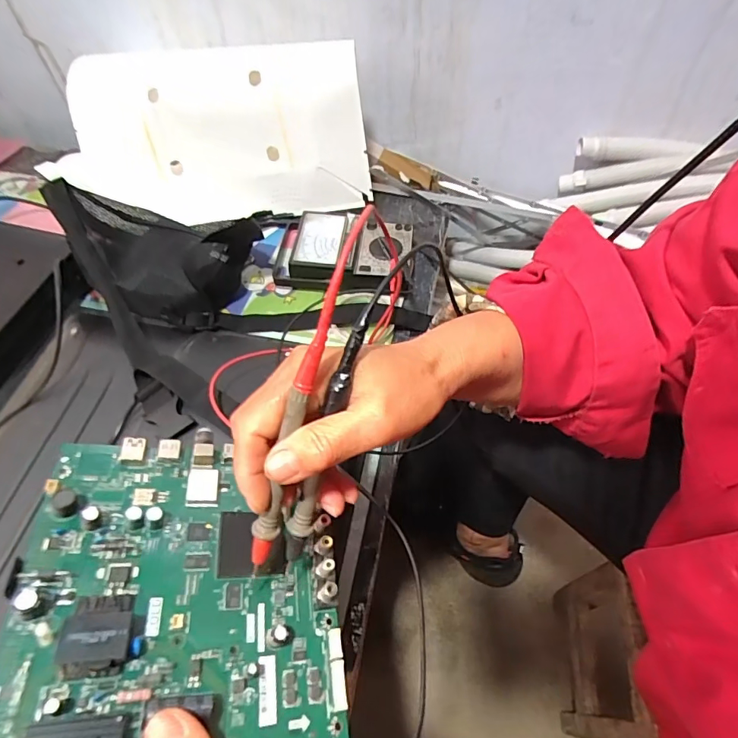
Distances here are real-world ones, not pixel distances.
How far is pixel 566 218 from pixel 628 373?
131mm

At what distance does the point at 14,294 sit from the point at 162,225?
0.621ft

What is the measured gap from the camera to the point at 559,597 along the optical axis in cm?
67.9

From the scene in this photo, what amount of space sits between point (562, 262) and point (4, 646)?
0.385m

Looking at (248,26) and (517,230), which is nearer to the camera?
(248,26)

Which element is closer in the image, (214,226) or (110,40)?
(214,226)

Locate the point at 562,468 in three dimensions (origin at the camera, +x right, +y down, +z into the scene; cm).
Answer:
(16.6, 8.5, 39.9)

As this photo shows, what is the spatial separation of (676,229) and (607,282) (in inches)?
1.94

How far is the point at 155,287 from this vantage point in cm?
57.7

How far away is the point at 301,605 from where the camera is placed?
10.91 inches

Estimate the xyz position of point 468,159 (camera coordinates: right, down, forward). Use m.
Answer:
(0.181, -0.380, 0.838)

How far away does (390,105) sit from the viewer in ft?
2.403

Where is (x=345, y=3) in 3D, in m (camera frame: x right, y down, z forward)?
(-0.032, -0.492, 0.623)

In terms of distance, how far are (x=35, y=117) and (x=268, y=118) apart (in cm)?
53.1

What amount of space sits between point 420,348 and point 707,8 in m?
0.716

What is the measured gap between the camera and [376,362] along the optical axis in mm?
236

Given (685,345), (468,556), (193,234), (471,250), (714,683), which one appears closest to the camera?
(714,683)

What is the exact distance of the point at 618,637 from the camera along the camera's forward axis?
25.97 inches

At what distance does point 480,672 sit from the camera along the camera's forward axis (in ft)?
2.144

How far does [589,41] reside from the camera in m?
0.662

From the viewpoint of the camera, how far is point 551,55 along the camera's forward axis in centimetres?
67.9

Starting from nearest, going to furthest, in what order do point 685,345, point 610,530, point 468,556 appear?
1. point 685,345
2. point 610,530
3. point 468,556

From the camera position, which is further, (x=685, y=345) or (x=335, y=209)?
(x=335, y=209)
